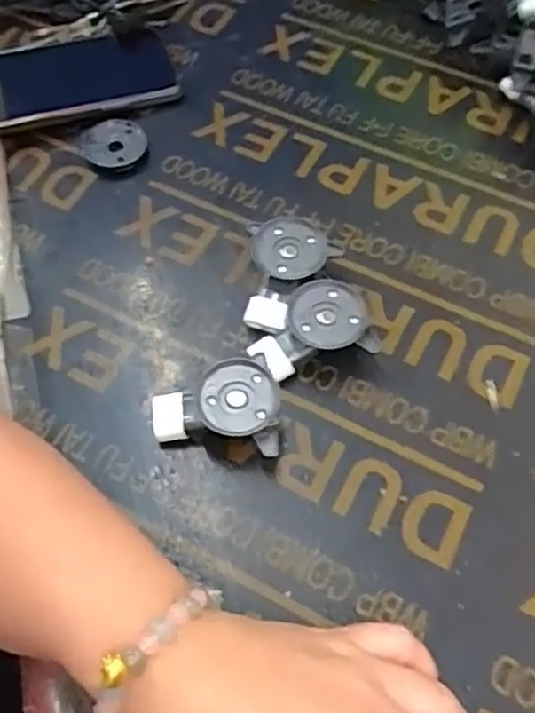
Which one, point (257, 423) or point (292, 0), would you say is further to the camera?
point (292, 0)

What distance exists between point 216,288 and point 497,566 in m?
0.216

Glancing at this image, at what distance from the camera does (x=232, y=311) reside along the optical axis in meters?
0.403

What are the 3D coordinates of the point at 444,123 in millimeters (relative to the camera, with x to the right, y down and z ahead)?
(125, -165, 486)

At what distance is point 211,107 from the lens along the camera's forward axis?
0.483m

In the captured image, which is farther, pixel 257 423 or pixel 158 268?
pixel 158 268

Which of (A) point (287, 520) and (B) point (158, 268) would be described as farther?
(B) point (158, 268)

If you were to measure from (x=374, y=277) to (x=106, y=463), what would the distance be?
0.629 feet

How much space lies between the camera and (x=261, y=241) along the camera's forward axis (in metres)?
0.403

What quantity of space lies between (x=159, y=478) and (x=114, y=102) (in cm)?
27.0

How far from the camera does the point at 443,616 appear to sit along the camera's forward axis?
0.330m

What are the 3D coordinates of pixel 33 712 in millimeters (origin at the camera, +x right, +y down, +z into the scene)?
(-106, 160, 302)

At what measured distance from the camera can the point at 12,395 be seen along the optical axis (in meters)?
0.378

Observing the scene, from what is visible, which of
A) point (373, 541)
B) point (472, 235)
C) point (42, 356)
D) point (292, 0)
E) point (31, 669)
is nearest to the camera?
point (31, 669)

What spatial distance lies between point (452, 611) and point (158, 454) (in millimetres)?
166

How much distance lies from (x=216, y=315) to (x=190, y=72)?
21.3 cm

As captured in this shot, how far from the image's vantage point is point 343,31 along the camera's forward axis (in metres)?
0.525

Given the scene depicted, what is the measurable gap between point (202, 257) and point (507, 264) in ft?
0.621

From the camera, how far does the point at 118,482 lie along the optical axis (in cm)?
35.4

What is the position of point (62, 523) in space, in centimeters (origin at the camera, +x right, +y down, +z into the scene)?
(-8.9, 7.2, 28.9)

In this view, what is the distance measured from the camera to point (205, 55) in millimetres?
511

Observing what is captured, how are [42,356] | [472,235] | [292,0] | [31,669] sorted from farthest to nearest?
[292,0] > [472,235] > [42,356] > [31,669]

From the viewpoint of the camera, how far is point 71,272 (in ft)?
1.359
